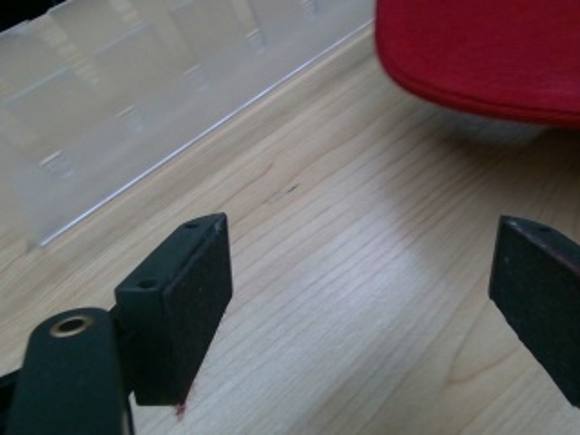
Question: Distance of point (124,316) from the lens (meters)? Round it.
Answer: roughly 0.07 m

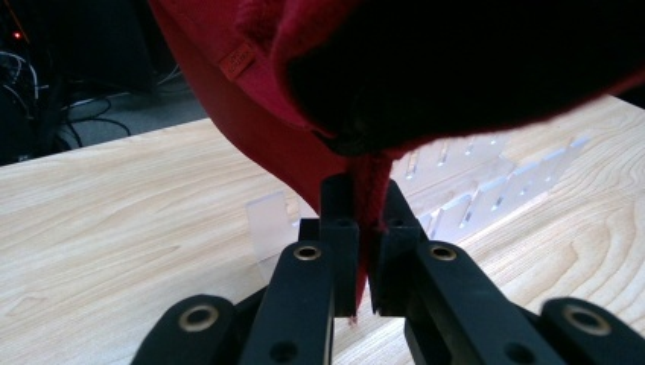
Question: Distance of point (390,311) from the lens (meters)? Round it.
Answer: roughly 0.09 m

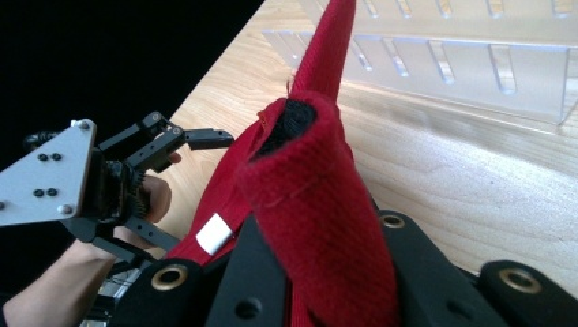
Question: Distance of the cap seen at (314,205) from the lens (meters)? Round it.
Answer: roughly 0.05 m

